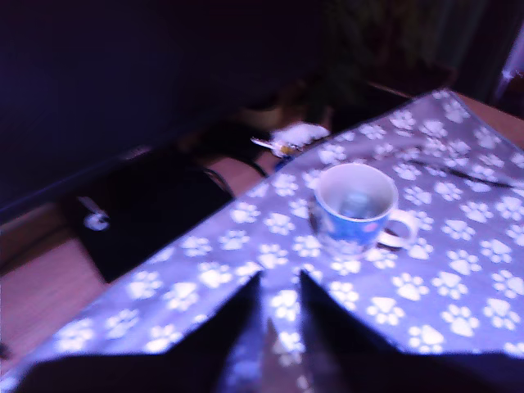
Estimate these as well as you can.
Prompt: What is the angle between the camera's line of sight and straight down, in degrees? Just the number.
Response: 41

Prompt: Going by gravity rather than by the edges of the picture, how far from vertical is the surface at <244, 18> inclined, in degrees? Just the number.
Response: 1

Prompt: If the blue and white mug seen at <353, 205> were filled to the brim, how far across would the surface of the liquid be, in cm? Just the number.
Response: 8

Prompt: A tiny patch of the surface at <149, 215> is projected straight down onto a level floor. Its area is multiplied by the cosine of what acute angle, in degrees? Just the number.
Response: 1

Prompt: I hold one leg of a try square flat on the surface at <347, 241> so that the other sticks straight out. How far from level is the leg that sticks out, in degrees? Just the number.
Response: 3

